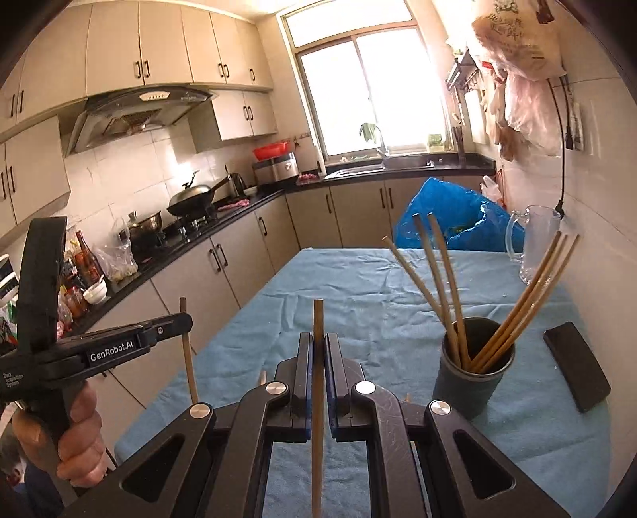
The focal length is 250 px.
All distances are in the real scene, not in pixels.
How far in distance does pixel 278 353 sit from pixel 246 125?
6.103 feet

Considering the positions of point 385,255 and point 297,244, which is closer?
point 385,255

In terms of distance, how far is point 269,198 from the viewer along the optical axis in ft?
5.082

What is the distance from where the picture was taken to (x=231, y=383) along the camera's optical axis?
0.345m

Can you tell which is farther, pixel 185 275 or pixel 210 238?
pixel 210 238

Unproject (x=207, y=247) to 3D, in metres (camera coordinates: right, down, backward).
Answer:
(-0.531, -0.143, -1.130)

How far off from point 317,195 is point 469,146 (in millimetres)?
1224

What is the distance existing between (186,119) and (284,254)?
4.414 ft

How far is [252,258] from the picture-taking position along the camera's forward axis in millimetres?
1440

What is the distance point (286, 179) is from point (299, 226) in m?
0.371

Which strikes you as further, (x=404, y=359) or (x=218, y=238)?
(x=218, y=238)

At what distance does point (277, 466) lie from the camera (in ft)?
0.715

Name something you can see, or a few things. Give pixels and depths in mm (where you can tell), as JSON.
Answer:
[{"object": "blue plastic bag", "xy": [442, 215], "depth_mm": 740}, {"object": "black phone", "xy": [577, 367]}, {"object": "glass jug", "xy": [536, 243]}, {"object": "dark cup", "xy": [472, 375], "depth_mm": 168}]

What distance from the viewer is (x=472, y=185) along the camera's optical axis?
1138 millimetres

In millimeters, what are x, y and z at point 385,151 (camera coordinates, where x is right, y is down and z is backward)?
(536, -936, -1610)

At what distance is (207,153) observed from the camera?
5.422 feet

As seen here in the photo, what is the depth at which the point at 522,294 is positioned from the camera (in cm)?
17.7

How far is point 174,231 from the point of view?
4.329ft
